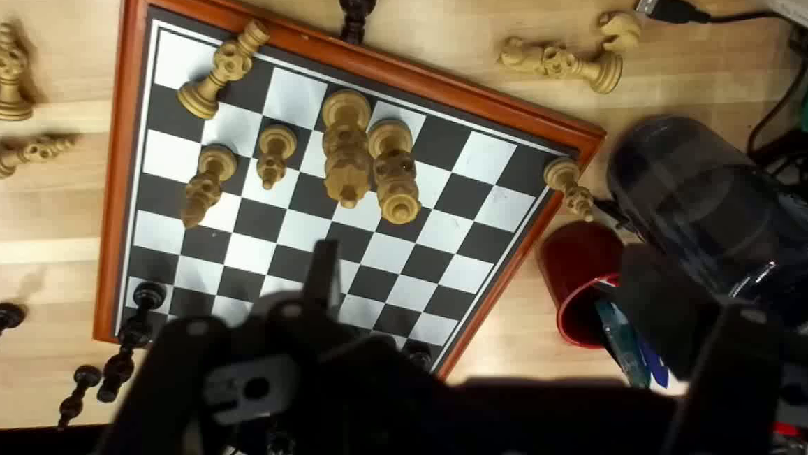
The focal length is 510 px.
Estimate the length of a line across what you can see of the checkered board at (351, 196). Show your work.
Real size ≈ 33.9 cm
Edge pixels: (132, 171), (535, 218)
Size in pixels = sqrt((535 - 132)^2 + (218 - 171)^2) = 406 px
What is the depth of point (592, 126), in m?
0.418
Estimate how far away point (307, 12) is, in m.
0.364
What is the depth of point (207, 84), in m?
0.354
